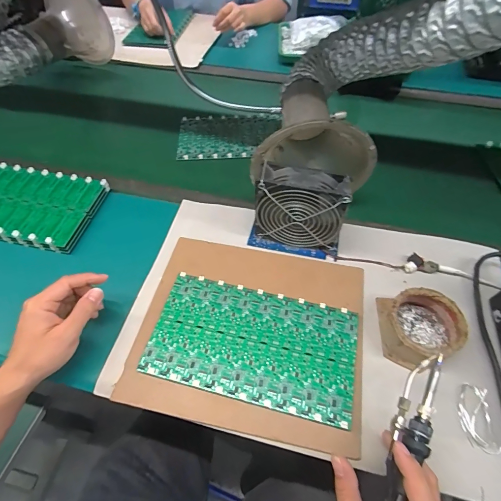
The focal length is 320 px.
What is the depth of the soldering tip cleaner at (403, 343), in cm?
38.9
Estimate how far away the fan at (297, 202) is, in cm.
44.3
